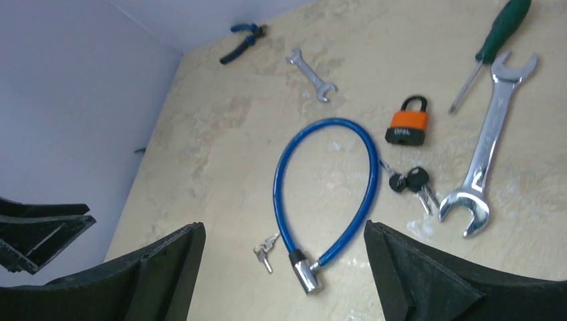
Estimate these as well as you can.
Starting your eye at the orange padlock in the image and moving it to the key at 263,249, does your gaze move right or left?
left
If a loop walks image rows from top to bottom, which of the key at 263,249 or the orange padlock does it hit first?
the orange padlock
If the photo is rotated 90 degrees clockwise, which ends up farther right: the key at 263,249 or the orange padlock?
the orange padlock
Suppose the orange padlock is dragged straight away from the key at 263,249. Which way does it move in the camera's view, left or right?
right
